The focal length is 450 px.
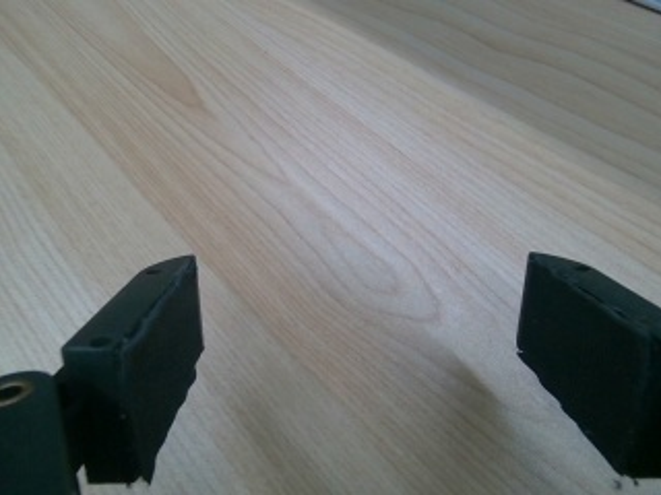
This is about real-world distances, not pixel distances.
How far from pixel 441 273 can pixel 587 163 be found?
72 millimetres

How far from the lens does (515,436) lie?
0.378ft

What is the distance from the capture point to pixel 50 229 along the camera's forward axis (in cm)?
15.4

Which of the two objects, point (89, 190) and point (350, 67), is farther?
point (350, 67)

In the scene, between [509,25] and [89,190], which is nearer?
[89,190]

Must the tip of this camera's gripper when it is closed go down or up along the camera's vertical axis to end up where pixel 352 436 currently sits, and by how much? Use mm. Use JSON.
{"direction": "down", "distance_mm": 43}

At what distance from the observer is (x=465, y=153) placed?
0.544 ft

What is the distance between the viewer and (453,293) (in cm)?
13.7

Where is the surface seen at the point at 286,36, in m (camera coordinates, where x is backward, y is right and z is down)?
(-0.207, -0.021, -0.098)

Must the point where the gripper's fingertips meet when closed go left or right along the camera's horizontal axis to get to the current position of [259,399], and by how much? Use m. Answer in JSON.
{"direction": "left", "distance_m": 0.026}

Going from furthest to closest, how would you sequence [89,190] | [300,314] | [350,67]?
[350,67]
[89,190]
[300,314]

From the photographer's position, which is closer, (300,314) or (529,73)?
(300,314)

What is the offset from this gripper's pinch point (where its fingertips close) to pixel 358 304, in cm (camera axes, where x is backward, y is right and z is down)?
(-2.3, 0.2, 1.1)

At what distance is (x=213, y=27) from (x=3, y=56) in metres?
0.101

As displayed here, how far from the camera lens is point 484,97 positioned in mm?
181

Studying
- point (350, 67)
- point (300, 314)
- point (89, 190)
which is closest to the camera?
point (300, 314)

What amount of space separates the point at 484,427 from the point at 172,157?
139 millimetres

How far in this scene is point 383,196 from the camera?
0.514ft

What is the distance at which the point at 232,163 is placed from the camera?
167mm

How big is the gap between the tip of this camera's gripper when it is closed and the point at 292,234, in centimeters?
4.3

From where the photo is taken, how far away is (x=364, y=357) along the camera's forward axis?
12.7cm

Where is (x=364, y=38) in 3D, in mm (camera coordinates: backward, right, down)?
(-204, 15, -95)

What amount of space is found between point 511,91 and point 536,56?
0.088ft

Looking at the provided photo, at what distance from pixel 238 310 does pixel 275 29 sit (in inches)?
5.61

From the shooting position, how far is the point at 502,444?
11.4cm

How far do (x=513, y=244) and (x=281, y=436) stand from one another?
0.301 ft

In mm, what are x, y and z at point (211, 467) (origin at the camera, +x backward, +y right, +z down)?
(-113, -30, 56)
